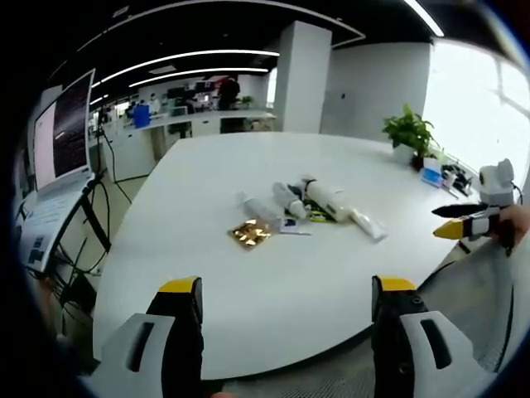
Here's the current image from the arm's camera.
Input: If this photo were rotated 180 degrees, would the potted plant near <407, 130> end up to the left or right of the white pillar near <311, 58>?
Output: left
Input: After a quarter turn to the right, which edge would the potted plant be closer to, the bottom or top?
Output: bottom
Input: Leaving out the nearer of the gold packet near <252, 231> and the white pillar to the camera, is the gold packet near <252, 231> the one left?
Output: no
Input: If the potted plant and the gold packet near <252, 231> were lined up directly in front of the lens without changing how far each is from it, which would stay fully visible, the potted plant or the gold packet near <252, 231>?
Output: the gold packet
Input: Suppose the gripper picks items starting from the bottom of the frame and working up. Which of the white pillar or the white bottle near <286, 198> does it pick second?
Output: the white pillar
